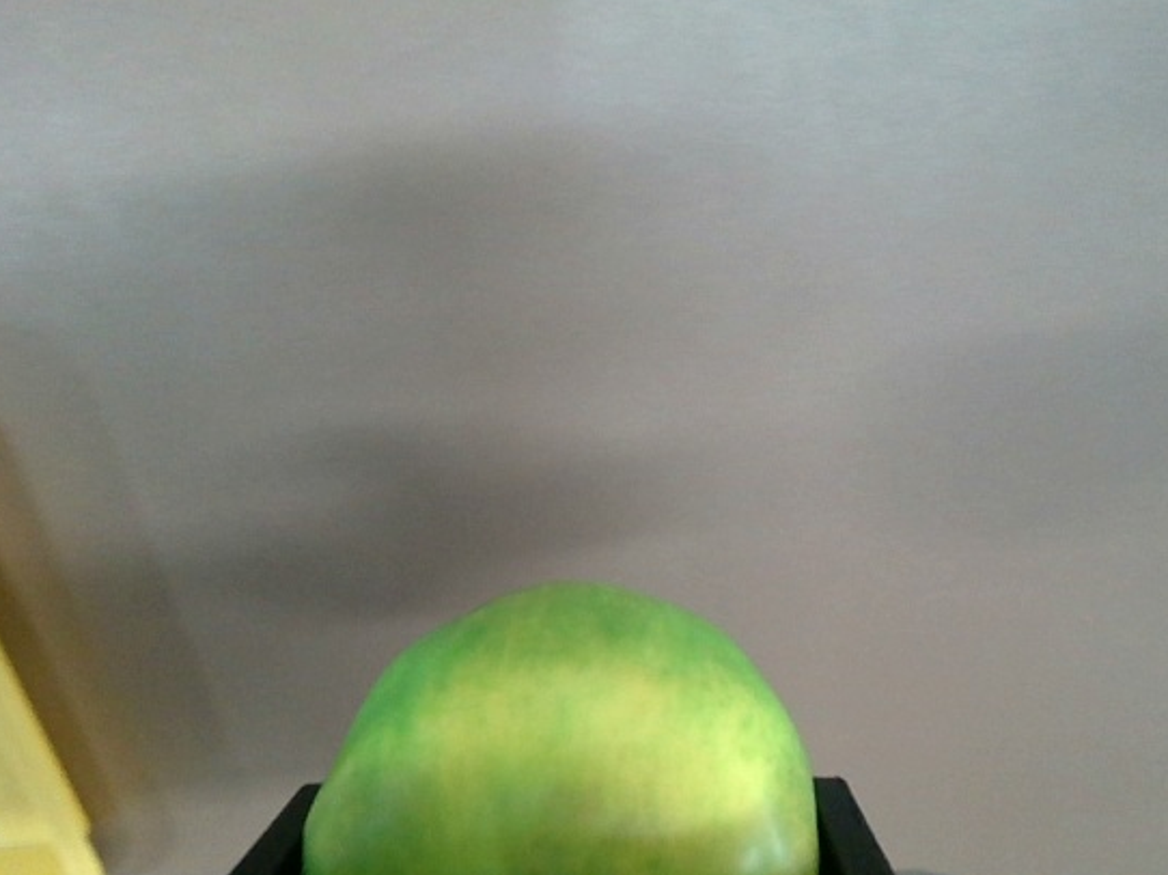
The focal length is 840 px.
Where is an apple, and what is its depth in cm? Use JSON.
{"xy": [565, 811], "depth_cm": 10.7}
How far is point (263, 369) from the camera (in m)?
0.306
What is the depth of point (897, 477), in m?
0.324
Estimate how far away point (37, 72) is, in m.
0.264
